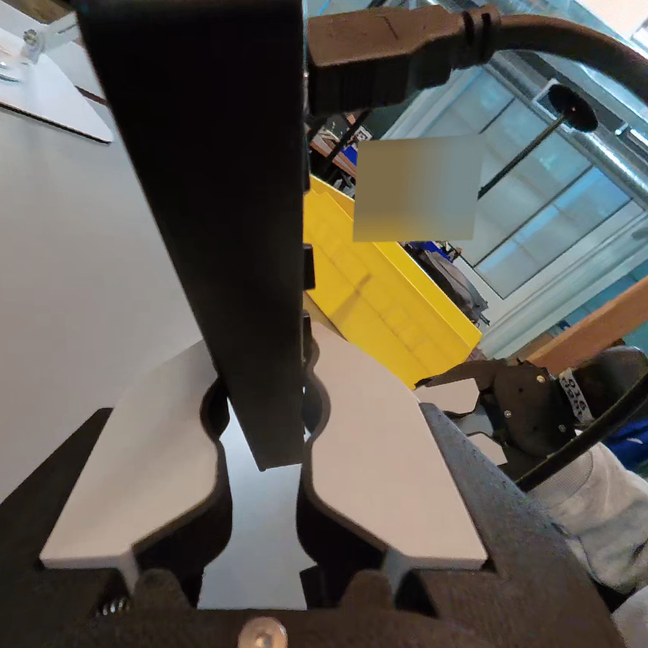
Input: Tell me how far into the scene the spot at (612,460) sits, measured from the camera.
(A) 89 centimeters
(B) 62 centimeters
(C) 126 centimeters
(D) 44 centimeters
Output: (D) 44 centimeters
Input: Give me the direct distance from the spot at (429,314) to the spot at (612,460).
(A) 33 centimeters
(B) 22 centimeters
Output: (B) 22 centimeters
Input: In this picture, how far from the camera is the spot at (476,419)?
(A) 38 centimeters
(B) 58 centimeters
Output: (A) 38 centimeters
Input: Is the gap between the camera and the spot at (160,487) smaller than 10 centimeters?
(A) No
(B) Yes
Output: (B) Yes
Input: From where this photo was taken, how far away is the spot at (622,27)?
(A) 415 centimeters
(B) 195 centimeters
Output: (A) 415 centimeters
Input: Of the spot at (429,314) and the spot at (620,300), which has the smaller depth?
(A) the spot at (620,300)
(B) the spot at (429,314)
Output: (B) the spot at (429,314)
